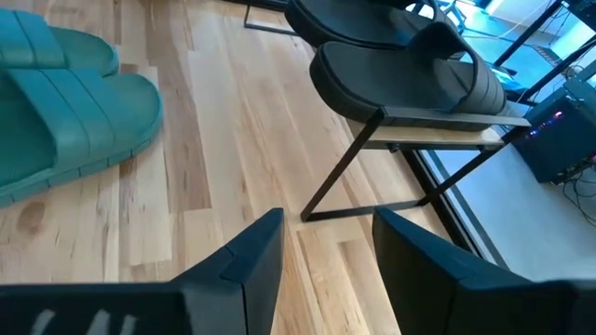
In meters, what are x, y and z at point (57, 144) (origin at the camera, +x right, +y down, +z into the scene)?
(-0.211, -0.021, 0.255)

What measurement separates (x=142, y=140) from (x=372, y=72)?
0.25 m

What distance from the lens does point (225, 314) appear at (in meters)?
0.05

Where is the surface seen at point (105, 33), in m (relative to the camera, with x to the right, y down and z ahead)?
(-0.277, -0.190, 0.418)

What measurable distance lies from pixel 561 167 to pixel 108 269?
9.363ft

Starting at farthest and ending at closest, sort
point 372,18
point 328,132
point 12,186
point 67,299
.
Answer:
point 328,132, point 372,18, point 12,186, point 67,299

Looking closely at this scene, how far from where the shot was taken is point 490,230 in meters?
1.80

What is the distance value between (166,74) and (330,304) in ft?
1.19

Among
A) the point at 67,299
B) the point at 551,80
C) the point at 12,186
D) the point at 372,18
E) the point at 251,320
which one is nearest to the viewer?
the point at 67,299

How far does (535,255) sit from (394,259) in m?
2.27

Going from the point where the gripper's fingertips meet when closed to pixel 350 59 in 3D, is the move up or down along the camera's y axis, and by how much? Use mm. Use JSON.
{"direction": "up", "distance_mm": 115}

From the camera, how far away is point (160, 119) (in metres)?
0.35

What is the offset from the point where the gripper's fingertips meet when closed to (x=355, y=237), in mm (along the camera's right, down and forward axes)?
(54, 66, 259)

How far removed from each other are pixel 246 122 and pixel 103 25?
0.825 ft

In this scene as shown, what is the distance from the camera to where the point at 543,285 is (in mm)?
41

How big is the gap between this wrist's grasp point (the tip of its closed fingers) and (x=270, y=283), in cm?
3.7

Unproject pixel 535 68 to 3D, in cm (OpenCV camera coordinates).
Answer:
(246.7, -106.5, 314.9)

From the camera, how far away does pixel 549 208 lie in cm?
214.6

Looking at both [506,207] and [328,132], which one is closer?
[328,132]

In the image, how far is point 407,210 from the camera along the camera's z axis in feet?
1.40

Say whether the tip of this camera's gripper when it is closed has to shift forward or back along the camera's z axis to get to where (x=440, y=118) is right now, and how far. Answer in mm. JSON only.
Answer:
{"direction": "forward", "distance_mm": 156}

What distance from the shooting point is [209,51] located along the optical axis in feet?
1.56

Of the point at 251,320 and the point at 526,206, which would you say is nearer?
the point at 251,320

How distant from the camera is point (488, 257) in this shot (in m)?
0.40

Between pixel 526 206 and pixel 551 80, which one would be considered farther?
pixel 551 80

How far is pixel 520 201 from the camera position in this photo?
6.812ft

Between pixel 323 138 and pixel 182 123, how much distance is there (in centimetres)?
19.8
